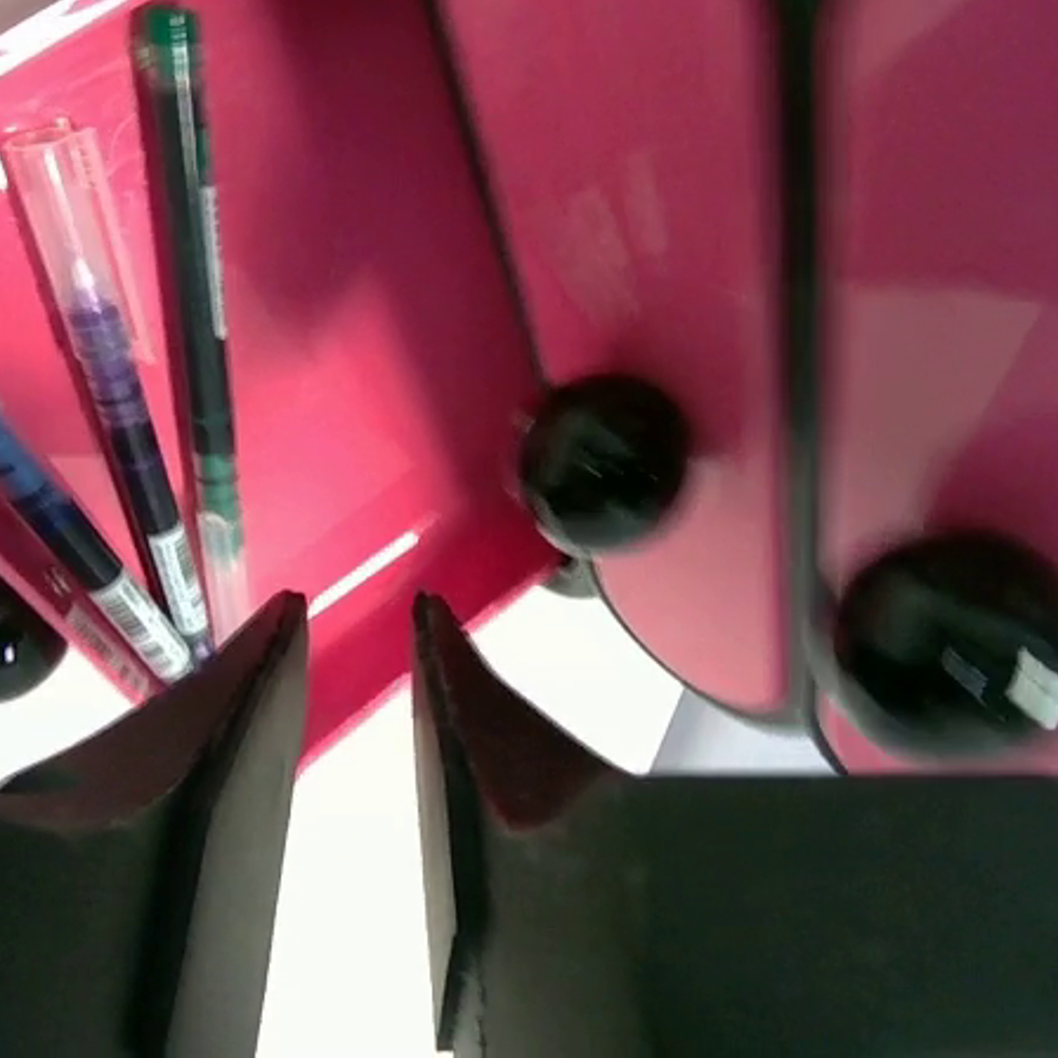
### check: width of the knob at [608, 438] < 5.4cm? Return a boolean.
true

